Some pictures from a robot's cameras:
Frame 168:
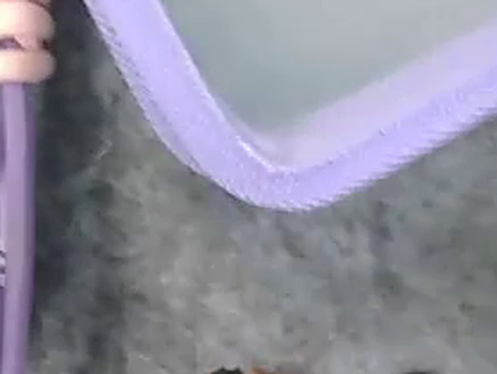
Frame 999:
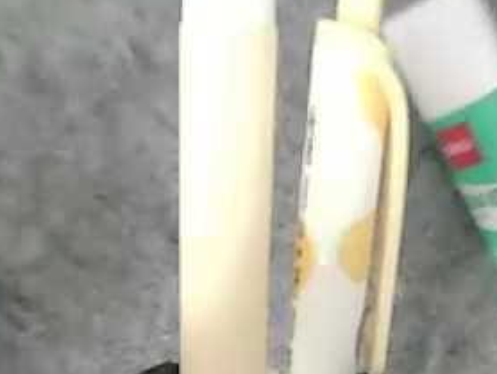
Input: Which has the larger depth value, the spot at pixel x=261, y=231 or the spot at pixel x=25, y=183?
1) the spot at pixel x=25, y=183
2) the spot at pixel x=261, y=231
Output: 1) the spot at pixel x=25, y=183
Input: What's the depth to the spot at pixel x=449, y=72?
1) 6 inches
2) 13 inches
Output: 1) 6 inches
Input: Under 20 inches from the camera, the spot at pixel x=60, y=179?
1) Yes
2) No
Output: 1) Yes
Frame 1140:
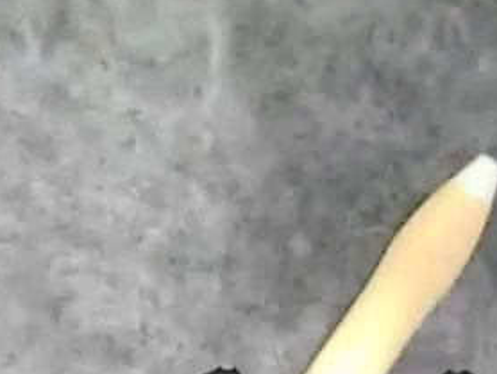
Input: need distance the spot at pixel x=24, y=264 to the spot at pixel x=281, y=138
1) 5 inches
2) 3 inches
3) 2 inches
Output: 3) 2 inches
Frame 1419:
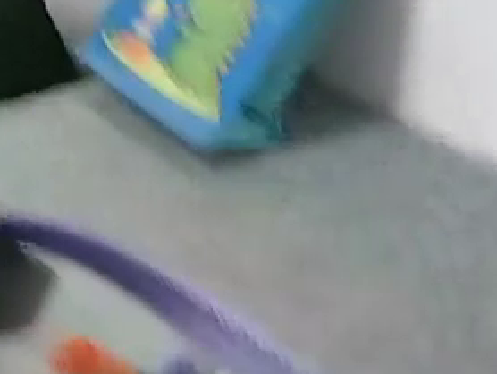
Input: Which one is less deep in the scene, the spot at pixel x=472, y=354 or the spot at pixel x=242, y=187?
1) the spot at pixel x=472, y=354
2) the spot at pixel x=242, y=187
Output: 1) the spot at pixel x=472, y=354
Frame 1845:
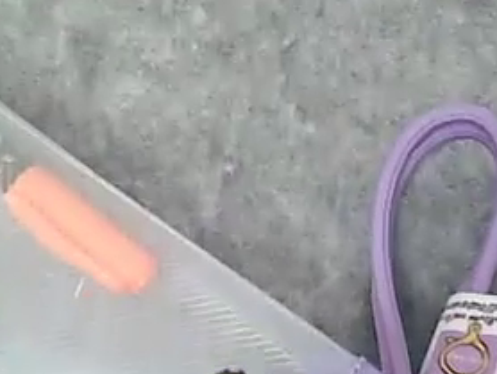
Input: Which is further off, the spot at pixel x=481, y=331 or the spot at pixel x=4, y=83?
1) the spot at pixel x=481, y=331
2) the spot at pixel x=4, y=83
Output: 2) the spot at pixel x=4, y=83
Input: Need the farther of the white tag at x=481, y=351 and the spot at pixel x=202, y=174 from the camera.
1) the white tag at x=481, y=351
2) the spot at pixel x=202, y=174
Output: 2) the spot at pixel x=202, y=174
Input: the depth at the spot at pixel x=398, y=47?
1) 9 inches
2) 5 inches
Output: 1) 9 inches
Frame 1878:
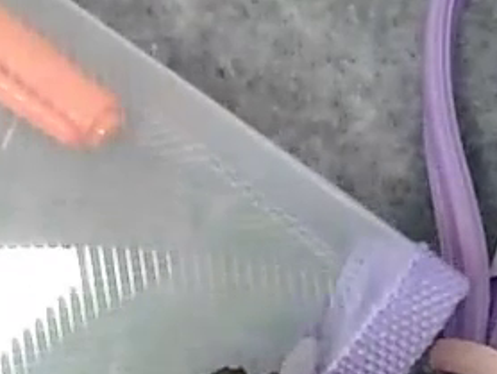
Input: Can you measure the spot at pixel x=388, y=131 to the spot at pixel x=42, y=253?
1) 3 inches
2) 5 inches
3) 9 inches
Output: 1) 3 inches
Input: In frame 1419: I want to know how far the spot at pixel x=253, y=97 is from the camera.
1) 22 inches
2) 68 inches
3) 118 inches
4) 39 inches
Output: 1) 22 inches
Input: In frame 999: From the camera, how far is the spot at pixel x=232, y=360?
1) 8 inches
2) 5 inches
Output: 2) 5 inches
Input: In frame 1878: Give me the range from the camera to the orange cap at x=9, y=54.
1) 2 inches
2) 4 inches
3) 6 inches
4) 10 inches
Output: 3) 6 inches
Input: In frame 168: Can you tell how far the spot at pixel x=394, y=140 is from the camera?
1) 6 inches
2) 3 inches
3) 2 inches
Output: 1) 6 inches
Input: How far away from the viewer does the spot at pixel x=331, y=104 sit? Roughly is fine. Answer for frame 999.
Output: 4 inches.
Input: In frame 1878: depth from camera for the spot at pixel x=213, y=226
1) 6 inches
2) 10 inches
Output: 1) 6 inches
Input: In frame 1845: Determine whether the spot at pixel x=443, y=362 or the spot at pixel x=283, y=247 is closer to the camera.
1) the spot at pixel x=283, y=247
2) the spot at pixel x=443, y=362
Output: 2) the spot at pixel x=443, y=362
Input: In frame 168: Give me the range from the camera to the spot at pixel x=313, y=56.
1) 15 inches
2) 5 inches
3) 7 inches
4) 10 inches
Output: 3) 7 inches
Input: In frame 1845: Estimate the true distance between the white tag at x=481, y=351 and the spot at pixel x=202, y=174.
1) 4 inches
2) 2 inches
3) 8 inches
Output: 1) 4 inches
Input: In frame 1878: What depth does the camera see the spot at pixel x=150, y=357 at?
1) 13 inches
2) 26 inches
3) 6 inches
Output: 3) 6 inches
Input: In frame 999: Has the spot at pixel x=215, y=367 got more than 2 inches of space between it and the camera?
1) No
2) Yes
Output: 2) Yes
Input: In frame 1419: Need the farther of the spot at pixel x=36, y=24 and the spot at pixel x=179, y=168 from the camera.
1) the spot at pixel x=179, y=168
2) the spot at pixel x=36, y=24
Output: 2) the spot at pixel x=36, y=24
